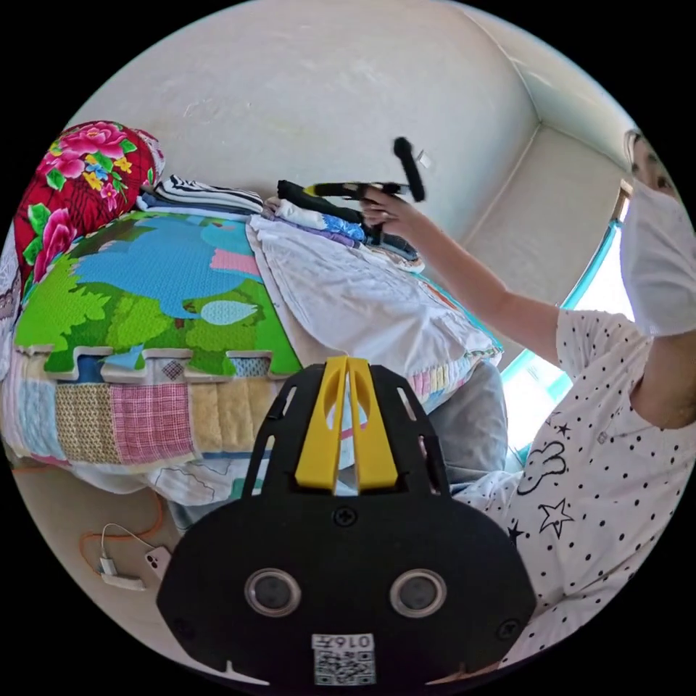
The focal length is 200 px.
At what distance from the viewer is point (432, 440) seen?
0.237ft

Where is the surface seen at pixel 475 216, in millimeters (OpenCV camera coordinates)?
(1234, -1363, 1512)

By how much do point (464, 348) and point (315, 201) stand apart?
2.507 ft

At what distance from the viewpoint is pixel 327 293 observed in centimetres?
37.5

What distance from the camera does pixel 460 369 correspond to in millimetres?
514

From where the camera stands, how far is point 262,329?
232mm

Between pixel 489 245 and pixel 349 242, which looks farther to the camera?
pixel 489 245

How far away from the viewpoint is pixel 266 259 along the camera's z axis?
1.207ft

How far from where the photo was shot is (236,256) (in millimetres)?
332

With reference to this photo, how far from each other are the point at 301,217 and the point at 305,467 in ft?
2.75

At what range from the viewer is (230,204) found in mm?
471

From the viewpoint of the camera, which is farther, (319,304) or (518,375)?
(518,375)

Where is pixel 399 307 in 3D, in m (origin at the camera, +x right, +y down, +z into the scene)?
(0.122, -0.119, 0.488)

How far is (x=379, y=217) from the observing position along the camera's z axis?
0.33 metres

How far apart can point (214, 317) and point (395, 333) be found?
299 millimetres

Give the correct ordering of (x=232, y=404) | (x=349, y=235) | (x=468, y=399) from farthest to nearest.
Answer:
(x=349, y=235) > (x=468, y=399) > (x=232, y=404)

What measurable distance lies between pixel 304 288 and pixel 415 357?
236mm

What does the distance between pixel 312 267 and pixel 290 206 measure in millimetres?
415

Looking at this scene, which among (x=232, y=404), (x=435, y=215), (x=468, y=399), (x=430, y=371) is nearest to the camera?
(x=232, y=404)

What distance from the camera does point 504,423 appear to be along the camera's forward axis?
0.48 m

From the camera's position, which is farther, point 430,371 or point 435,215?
point 435,215

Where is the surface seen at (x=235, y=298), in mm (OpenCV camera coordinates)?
(-153, -76, 243)

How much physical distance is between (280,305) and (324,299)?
0.307 feet
